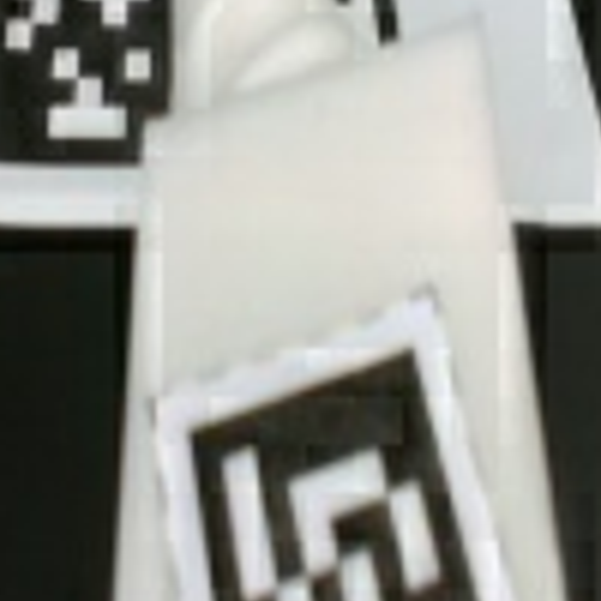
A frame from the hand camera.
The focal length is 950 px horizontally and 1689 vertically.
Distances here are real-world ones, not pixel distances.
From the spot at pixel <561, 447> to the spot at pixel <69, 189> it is 12 centimetres.
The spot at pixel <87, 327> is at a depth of 21 centimetres.
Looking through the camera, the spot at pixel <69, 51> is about 24 centimetres away.
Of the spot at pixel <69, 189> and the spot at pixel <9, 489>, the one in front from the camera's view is the spot at pixel <9, 489>.
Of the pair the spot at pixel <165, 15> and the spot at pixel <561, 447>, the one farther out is the spot at pixel <165, 15>.
